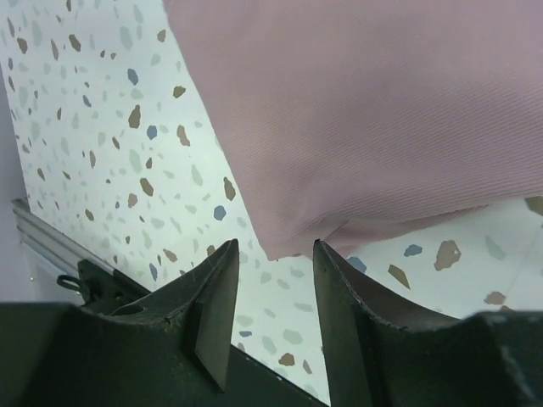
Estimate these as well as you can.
How far back from the lens is the pink fabric at 368,118?
17.5 centimeters
Left/right offset of the pink fabric at 368,118 with respect to the end effector?
4.9 centimeters right
